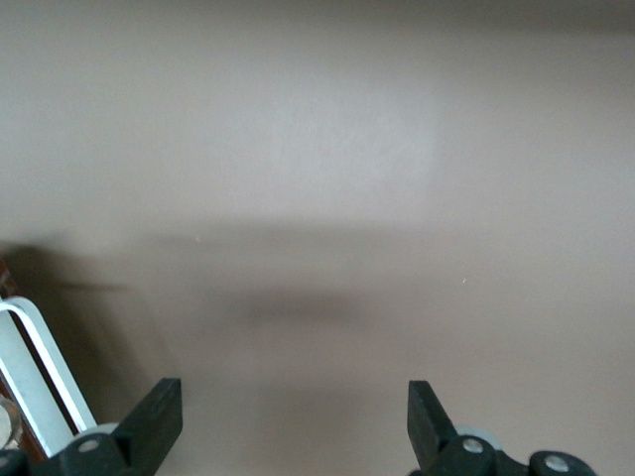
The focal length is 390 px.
how far is the hand from the white handle at (59, 364) at the finger tips
[cm]
Answer:
28.9
